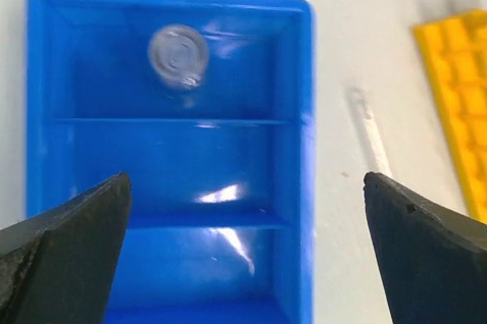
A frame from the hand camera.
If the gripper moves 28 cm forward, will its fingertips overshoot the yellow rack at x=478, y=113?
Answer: Yes
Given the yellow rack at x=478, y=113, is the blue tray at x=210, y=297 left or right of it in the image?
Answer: left
